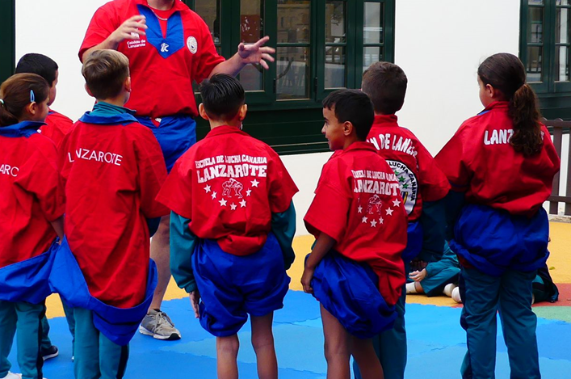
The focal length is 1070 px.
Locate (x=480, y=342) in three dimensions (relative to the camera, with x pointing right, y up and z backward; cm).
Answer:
(81, -63, -446)

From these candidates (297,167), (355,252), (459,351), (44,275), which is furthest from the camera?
(297,167)

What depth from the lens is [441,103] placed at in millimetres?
10825

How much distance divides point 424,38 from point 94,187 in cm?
672

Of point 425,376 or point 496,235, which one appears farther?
point 425,376

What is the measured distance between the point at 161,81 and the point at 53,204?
1.41 meters

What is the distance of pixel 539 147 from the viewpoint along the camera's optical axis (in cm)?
439

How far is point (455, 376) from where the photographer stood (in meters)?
5.19

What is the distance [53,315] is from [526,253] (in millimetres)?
3293

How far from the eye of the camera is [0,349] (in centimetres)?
477

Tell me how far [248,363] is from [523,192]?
5.71 feet

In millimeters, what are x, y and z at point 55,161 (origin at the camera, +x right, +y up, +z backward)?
(-1008, 124, -4691)

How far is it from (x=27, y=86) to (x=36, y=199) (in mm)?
502

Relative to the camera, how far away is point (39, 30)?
25.7ft

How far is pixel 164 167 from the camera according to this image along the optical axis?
456 centimetres

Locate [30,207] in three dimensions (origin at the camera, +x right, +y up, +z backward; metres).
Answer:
(-1.12, -0.08, -4.70)

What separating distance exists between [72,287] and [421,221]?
1.47m

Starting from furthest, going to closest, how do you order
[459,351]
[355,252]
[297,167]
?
[297,167] → [459,351] → [355,252]

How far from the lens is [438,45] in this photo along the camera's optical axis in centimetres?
1075

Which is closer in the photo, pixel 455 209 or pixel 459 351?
pixel 455 209

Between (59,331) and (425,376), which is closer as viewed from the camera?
(425,376)

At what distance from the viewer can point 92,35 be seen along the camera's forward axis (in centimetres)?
585

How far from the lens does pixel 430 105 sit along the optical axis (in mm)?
10729
